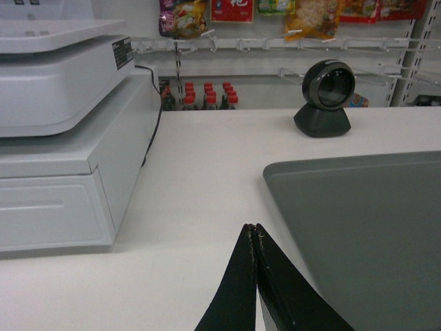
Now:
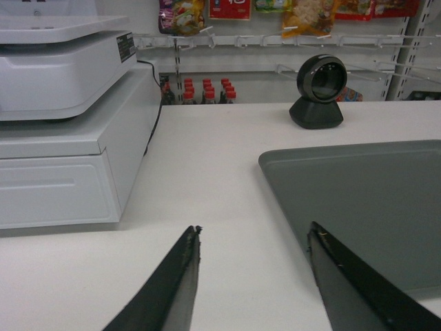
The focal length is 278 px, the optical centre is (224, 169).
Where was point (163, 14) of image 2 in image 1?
[164, 17]
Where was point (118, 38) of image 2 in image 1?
[114, 44]
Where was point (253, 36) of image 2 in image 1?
[256, 39]
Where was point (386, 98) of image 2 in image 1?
[391, 103]
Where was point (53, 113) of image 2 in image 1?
[38, 129]
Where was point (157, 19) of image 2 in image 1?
[157, 22]
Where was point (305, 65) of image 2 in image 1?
[311, 71]
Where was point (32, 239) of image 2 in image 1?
[18, 263]
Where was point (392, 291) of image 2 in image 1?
on the gripper
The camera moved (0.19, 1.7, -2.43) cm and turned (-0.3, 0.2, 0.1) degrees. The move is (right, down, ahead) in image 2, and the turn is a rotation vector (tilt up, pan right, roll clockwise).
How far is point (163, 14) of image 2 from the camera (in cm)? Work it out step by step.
Match in image 1: (164, 17)
Lens distortion: small
With the camera's turn undone = (164, 17) rotated by (0.3, -0.2, -0.1) degrees = (163, 15)
Disparity in y = 15 - 14 = 1 px, too small to triangulate
Depth by eye ~ 100.5 cm
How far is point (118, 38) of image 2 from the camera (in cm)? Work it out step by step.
Match in image 1: (114, 44)
Lens distortion: small
With the camera's turn undone = (114, 44) rotated by (0.3, -0.2, -0.1) degrees = (112, 42)
Disparity in x = 112 - 118 = -6 px, too small to triangulate
Depth by eye ~ 37.4 cm
